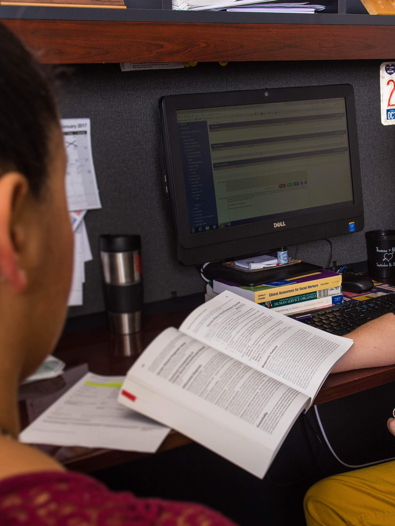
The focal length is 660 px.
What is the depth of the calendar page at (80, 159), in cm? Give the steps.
Endpoints: (73, 118), (84, 209)
Actual size ≈ 18.8 cm
Size in the image = sqrt((84 - 73)^2 + (209 - 118)^2) = 92 px
Depth = focal length * actual size / size in the image = 660 * 18.8 / 92 = 134.9 cm
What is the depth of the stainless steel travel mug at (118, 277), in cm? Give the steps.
Endpoints: (119, 234), (125, 334)
Actual size ≈ 19.5 cm
Size in the image = sqrt((125 - 119)^2 + (334 - 234)^2) = 100 px
Depth = focal length * actual size / size in the image = 660 * 19.5 / 100 = 128.7 cm
